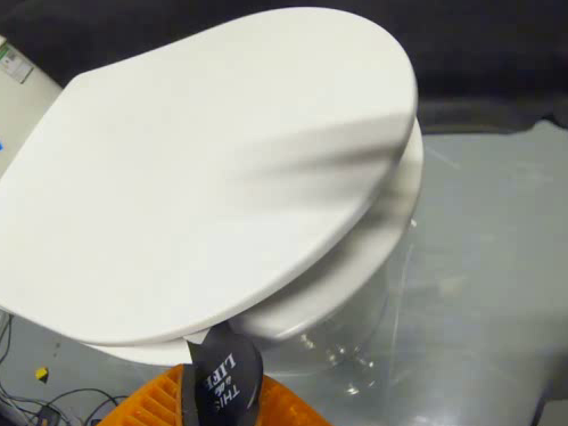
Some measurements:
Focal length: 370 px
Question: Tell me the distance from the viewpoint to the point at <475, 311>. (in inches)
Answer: About 15.1 in from the camera.

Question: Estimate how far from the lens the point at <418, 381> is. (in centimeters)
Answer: Estimated at 36.1 cm.

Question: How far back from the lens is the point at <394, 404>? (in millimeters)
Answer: The depth is 354 mm.

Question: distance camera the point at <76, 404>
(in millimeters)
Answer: It's roughly 435 mm from the lens.

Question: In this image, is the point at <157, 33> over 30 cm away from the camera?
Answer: yes

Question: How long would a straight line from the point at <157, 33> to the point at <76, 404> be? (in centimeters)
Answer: Roughly 73.9 cm.

